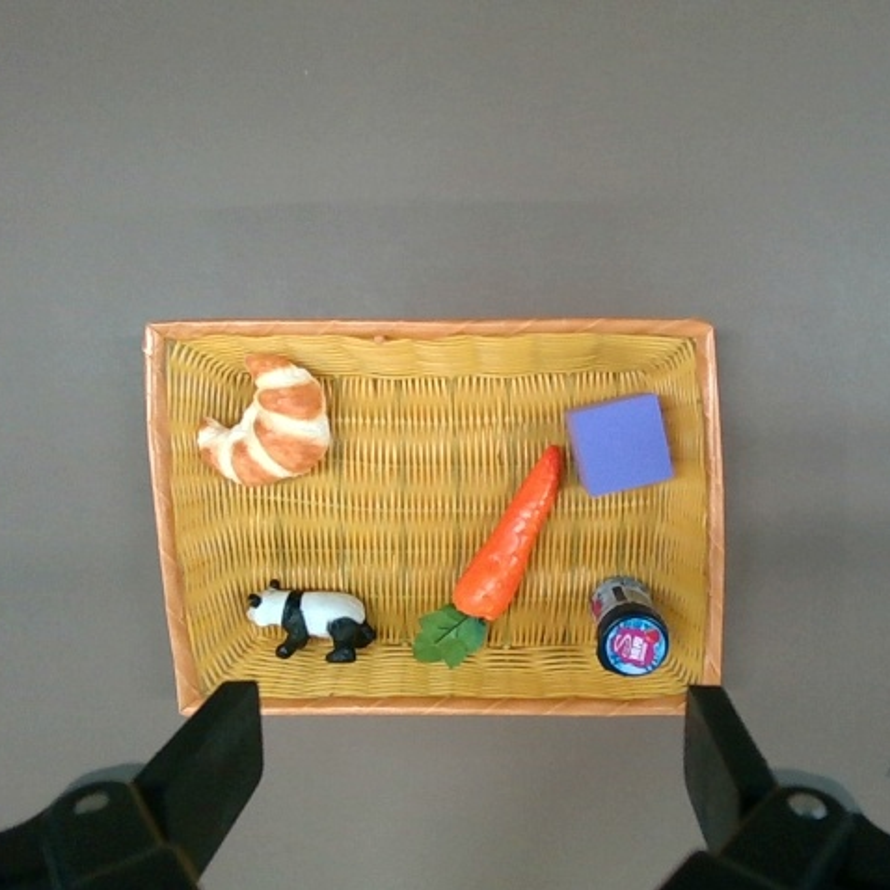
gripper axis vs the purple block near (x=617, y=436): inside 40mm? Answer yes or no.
no

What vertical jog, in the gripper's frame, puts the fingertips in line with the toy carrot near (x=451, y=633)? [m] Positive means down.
0.104

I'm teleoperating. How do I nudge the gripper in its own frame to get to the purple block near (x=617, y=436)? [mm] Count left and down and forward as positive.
(-78, -45, 338)

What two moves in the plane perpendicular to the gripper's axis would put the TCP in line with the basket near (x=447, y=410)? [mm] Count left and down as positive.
(45, -62)

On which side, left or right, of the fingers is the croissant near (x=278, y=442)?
left

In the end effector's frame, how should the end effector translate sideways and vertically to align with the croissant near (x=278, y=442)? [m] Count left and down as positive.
(0.160, -0.041)

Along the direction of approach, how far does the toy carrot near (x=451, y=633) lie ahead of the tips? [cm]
36.7

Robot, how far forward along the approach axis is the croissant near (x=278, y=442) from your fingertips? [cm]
35.0

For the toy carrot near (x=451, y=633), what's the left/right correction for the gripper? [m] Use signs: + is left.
0.040

